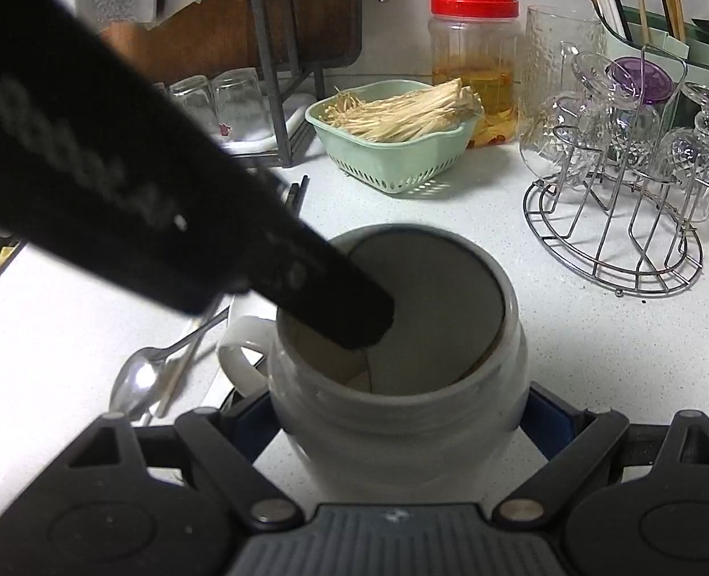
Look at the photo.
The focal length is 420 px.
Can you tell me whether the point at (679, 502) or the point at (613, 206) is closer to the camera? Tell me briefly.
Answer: Going with the point at (679, 502).
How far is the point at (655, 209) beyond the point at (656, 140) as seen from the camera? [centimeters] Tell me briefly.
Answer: My estimate is 5.9 centimeters.
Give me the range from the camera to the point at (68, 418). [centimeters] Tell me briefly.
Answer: Its depth is about 23.7 centimeters.
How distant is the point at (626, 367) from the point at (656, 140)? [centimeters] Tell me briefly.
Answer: 19.0 centimeters or so.
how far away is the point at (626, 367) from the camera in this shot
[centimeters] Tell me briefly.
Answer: Close to 22.0 centimeters.
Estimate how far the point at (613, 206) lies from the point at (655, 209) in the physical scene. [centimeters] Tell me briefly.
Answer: That's roughly 6.0 centimeters.
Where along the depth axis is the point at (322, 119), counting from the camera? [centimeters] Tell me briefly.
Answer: It's 38.3 centimeters away.
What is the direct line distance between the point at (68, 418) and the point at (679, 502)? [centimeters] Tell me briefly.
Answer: approx 32.3 centimeters
